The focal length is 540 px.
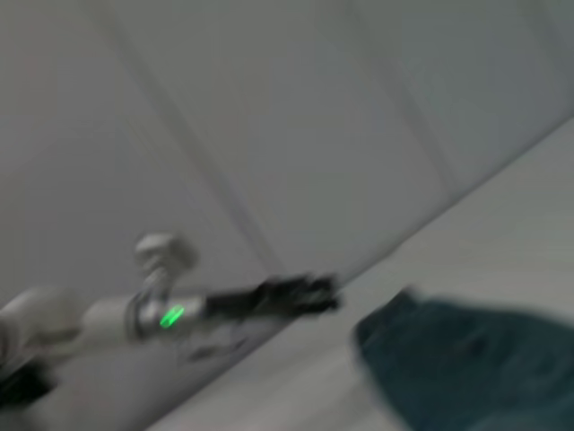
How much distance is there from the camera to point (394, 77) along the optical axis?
948 mm

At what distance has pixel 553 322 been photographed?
50.6cm

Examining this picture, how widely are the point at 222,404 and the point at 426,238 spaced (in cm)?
43.0

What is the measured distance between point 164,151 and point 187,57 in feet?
0.48

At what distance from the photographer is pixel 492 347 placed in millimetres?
503

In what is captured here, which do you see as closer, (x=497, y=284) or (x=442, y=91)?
(x=497, y=284)

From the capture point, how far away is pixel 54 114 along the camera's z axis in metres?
0.77

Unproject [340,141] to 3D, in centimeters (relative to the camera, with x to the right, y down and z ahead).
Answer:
(8.0, -12.8, 91.7)

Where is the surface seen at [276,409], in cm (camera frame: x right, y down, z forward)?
(-2.0, 23.3, 66.3)

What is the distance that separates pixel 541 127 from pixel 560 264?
533 mm

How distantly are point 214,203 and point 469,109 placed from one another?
1.653ft

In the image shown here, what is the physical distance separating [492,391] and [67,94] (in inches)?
26.14

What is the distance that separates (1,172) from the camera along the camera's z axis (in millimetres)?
755

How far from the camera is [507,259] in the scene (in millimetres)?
695

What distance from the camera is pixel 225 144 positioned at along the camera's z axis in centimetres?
85.4

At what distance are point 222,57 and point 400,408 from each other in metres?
0.58

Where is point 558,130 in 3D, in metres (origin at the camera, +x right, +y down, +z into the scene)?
(0.520, -0.169, 1.074)

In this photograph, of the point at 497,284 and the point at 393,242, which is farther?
the point at 393,242

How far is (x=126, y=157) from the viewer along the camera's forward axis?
80.7 centimetres

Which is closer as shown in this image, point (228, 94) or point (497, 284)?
point (497, 284)

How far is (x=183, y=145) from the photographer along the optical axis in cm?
83.3
